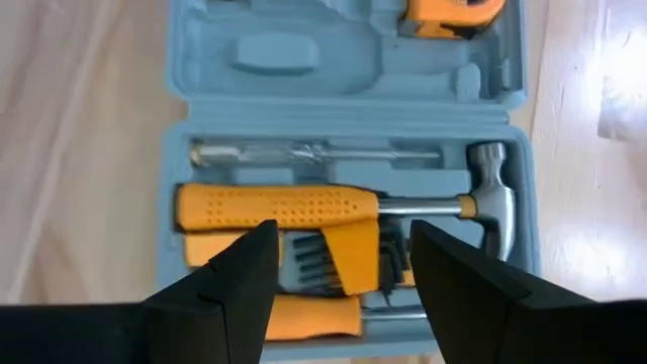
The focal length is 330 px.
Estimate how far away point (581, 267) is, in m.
0.210
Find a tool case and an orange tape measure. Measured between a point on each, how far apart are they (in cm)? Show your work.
Tool case: at (293, 70), depth ≈ 18.8 cm
Orange tape measure: at (437, 18), depth ≈ 18.4 cm
Offset in the image plane ≈ 8.6 cm
Depth offset = 18.8 - 18.4 = 0.4 cm
Total distance = √(offset in the image plane² + depth offset²) = √(8.6² + 0.4²) = 8.6 cm
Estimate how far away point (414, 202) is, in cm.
18.2
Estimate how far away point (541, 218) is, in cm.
21.0
